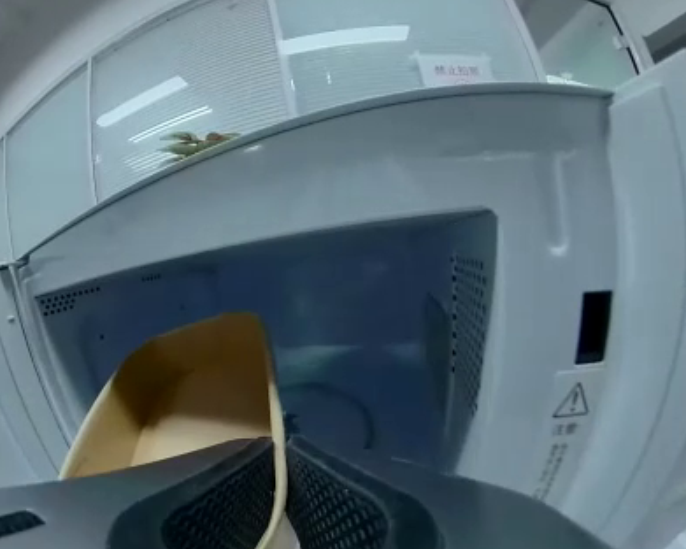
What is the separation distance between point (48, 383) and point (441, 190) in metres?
0.28

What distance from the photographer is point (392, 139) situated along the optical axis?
0.236 ft

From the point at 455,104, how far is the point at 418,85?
119.5 cm

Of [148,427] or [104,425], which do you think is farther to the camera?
[148,427]

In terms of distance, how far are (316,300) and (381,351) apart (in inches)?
4.49

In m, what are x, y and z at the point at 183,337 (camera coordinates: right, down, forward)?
(-0.117, 0.046, 0.169)

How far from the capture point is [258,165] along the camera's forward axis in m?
0.08

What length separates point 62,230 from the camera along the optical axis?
0.10 meters

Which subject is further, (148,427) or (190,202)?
(148,427)

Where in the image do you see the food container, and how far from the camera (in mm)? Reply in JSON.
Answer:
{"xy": [176, 397], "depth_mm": 148}

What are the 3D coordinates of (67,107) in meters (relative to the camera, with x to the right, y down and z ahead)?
(-1.540, -1.092, 0.930)

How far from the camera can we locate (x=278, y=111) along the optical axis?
0.98 metres

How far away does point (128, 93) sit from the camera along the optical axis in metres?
0.95

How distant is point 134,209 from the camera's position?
8.8cm

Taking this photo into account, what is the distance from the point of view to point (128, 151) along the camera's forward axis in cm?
97.8

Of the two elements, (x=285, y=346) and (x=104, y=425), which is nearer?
(x=104, y=425)

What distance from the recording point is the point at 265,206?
81mm
